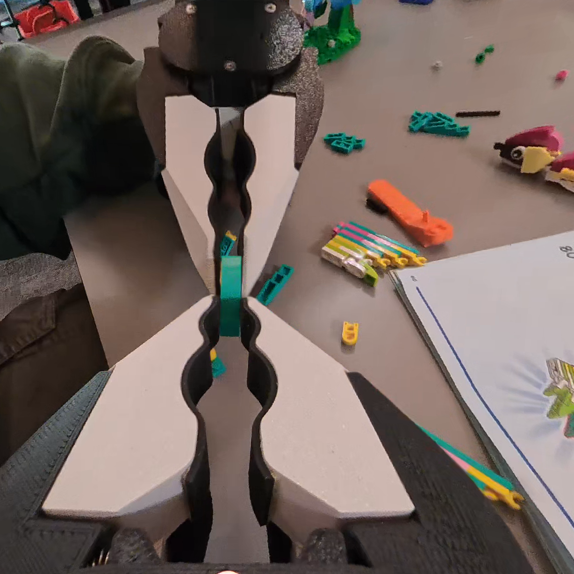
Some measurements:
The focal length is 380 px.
What depth does the camera see the point at column 545, row 0 at? [millimetres] Number only. 497
Does the camera see the point at column 394, row 390 at a greater distance than the point at column 418, row 479? (yes/no) Yes
Estimate the camera's range to the point at column 306, row 522. [millimetres] Number only. 64
checking depth order, the point at column 508, row 177 or the point at column 463, row 72 nearer the camera? point at column 508, row 177
How far does the camera sit from the point at column 372, row 519? [millimetres] Number only. 62
